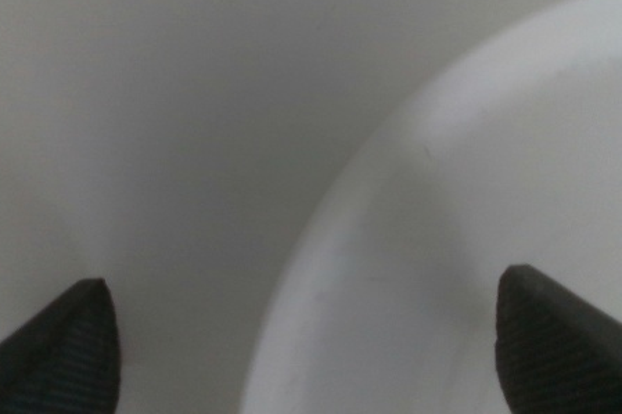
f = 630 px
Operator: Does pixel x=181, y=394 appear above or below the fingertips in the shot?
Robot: below
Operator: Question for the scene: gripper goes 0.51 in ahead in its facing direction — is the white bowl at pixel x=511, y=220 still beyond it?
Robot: yes
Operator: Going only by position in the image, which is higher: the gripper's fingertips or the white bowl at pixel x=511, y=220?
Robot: the white bowl at pixel x=511, y=220
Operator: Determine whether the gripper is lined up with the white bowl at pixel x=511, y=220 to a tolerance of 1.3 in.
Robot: no
